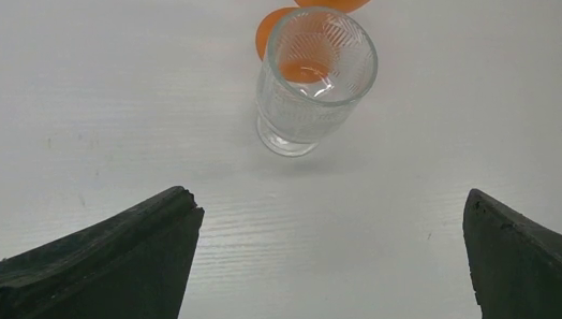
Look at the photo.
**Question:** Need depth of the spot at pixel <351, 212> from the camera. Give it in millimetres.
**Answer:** 363

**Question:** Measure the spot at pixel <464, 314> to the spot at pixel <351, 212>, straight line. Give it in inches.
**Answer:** 4.7

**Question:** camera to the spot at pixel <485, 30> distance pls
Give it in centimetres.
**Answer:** 44.0

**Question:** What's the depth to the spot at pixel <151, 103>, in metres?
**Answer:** 0.363

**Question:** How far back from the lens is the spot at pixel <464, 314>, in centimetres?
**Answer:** 35.2

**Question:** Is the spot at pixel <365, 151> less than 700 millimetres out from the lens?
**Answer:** Yes.

